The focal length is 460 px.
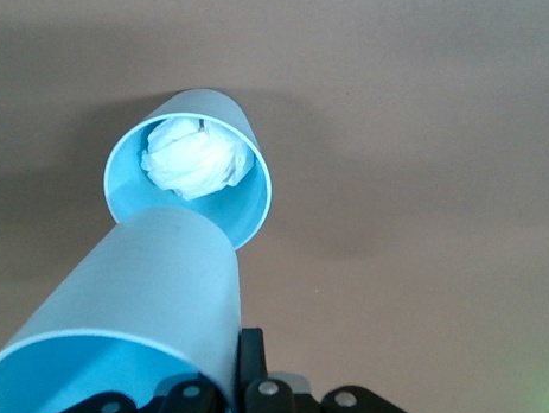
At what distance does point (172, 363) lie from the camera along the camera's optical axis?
7.17 inches

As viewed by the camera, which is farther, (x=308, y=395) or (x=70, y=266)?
(x=70, y=266)

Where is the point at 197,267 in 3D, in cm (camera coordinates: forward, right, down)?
(15.7, -2.6, 2.1)

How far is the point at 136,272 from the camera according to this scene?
142 mm

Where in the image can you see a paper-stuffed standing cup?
(190, 172)

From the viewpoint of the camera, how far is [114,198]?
0.212 m

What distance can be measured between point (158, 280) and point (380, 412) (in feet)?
0.237

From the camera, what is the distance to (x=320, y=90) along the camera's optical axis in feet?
0.890

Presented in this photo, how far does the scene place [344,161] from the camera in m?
0.294

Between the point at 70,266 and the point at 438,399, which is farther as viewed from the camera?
the point at 438,399

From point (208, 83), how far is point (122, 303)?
17.1 centimetres

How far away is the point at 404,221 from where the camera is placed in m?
0.317

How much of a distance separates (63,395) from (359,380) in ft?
0.911

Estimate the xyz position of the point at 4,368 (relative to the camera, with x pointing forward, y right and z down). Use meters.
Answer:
(0.136, -0.080, 0.048)

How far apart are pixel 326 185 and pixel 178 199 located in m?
0.099

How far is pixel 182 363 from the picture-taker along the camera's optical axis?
0.182m

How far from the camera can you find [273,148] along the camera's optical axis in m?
0.287

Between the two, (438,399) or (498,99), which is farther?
(438,399)
